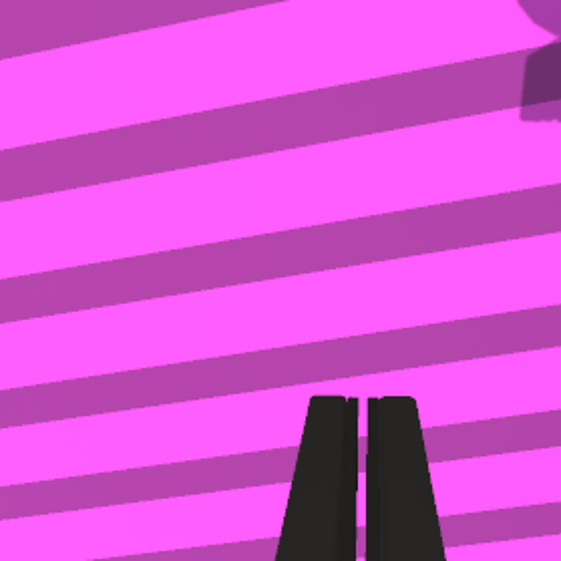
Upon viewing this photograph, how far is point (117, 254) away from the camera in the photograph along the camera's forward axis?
6.53 inches

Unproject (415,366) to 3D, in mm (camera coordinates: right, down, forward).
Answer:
(27, 17, 169)

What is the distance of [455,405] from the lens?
0.172m

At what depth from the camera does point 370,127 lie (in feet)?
0.488

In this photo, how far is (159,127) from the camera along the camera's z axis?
154 mm

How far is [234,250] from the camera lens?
0.163 meters

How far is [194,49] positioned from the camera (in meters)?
0.147

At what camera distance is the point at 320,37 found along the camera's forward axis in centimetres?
14.3

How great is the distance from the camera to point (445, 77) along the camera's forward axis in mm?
143

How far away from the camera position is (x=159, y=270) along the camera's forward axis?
16.6 centimetres
